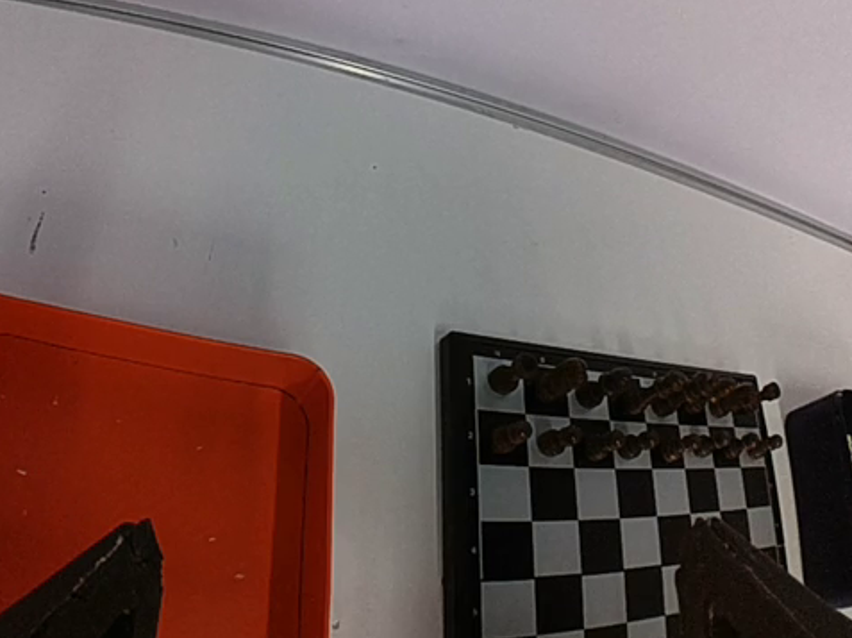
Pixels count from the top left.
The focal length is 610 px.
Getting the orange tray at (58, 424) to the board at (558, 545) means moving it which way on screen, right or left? right
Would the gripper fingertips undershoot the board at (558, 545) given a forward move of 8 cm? yes
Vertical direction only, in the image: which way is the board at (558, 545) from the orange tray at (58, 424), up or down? down
